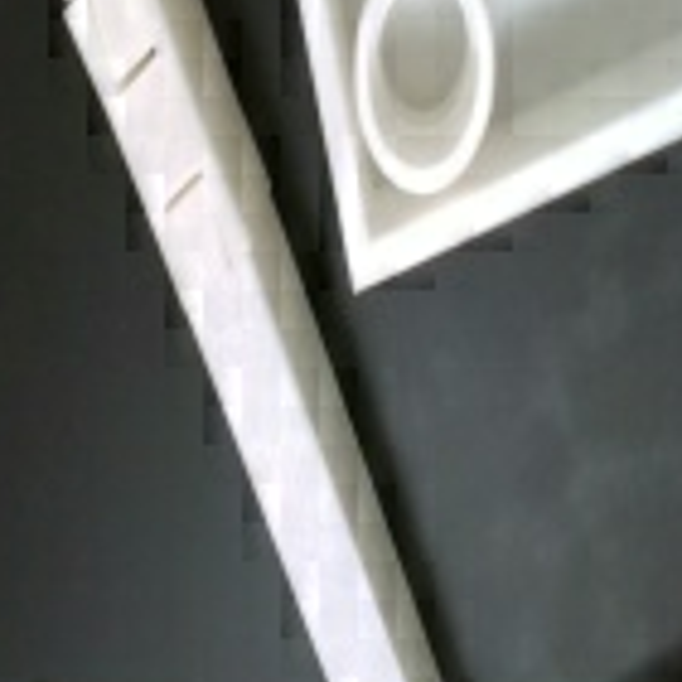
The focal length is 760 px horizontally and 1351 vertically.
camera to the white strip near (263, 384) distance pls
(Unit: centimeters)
It's 20.2 cm away.

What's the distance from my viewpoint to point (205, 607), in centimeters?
Approximately 25.3 cm.

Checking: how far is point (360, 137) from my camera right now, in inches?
Roughly 7.5 in.

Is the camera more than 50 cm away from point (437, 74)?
Nope

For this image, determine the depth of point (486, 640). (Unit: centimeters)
Depth: 24.5 cm.

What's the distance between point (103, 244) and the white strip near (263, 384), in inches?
Somewhere around 2.4 in.

